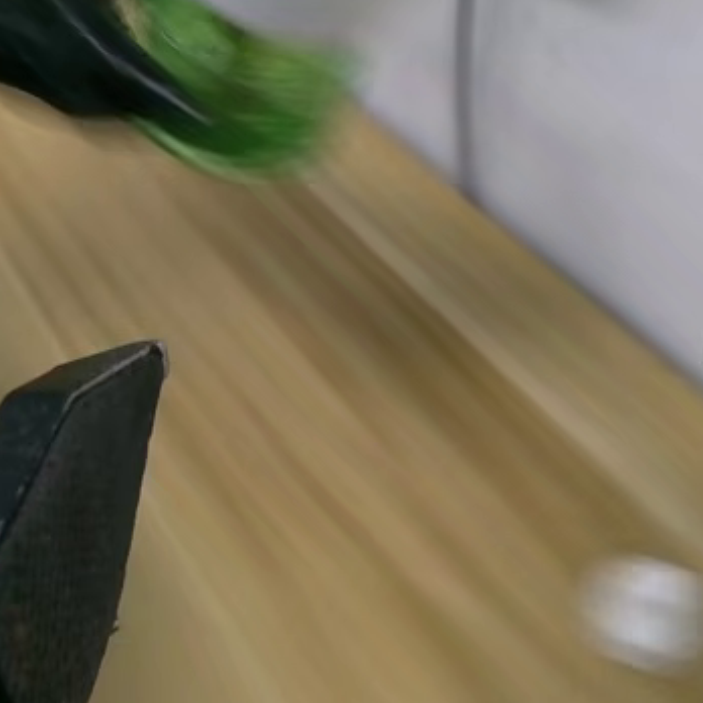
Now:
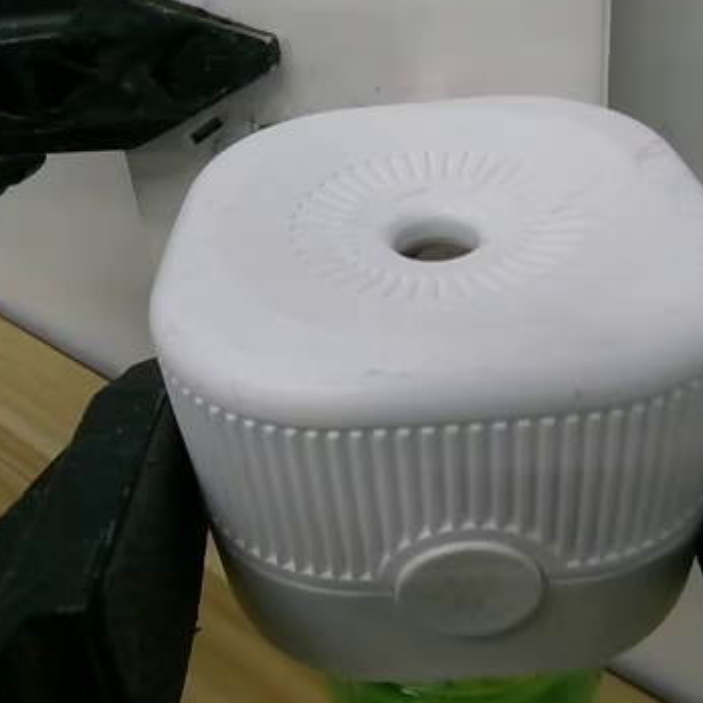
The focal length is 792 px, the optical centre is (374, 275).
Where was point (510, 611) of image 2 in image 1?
moved
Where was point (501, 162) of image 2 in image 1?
out of view
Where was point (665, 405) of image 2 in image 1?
moved
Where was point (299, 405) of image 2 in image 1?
out of view
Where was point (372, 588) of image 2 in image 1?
moved
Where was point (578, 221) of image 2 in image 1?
out of view
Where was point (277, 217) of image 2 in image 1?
out of view
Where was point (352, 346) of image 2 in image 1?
out of view
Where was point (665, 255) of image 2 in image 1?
out of view
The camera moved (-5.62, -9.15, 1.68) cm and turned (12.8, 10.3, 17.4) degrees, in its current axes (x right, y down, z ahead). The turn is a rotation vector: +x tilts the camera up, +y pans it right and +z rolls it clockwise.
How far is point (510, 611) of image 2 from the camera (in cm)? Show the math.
In image 1: it moved, so can't triangulate
Depth by eye ≈ 7.1 cm
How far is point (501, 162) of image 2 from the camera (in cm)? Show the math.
In image 1: out of view, so can't triangulate
Depth by eye ≈ 9.0 cm
